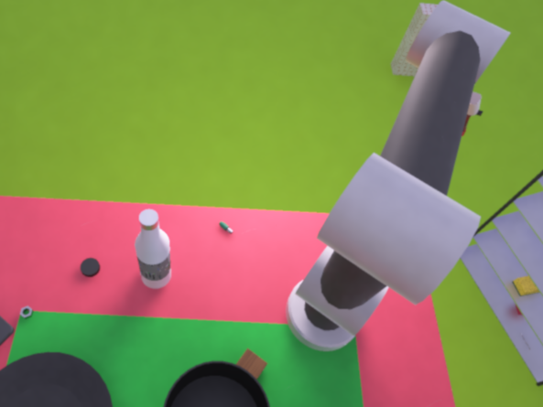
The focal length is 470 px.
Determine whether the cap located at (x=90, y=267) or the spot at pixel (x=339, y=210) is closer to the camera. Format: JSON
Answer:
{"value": "spot at pixel (x=339, y=210)"}
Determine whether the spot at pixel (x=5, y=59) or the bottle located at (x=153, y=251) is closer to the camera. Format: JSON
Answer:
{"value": "bottle located at (x=153, y=251)"}
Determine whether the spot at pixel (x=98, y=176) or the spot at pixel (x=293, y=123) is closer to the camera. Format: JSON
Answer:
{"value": "spot at pixel (x=98, y=176)"}
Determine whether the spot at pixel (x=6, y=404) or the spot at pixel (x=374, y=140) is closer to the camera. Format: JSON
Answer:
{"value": "spot at pixel (x=6, y=404)"}
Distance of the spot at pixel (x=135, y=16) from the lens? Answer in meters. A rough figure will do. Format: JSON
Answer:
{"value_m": 2.6}
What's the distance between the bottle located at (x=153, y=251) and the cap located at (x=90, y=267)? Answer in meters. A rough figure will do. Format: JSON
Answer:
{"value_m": 0.2}
